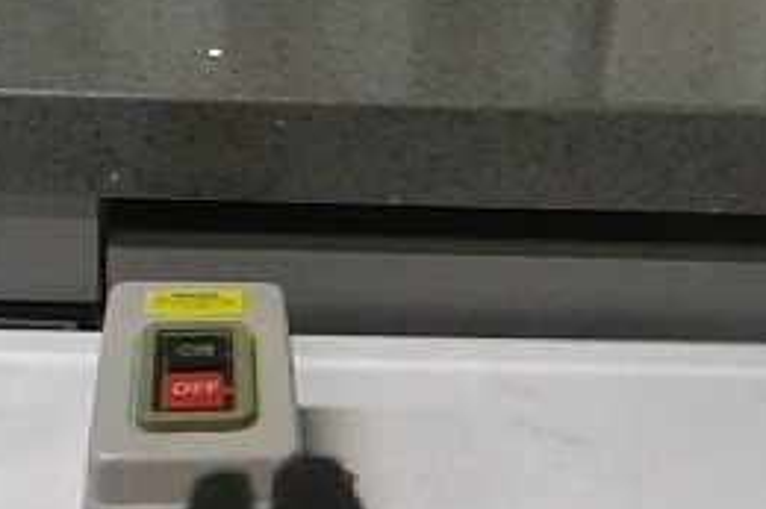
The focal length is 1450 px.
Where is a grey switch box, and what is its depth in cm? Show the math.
Pixel: (195, 392)
Opposite edges: (89, 444), (299, 444)
Size in the image = 299 − 89 = 210 px
True size ≈ 5.6 cm
Depth = focal length × true size ÷ size in the image = 1450 × 5.6 ÷ 210 = 38.7 cm
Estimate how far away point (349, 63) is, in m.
0.539
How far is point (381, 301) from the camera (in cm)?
54.2
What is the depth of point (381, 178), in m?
0.507
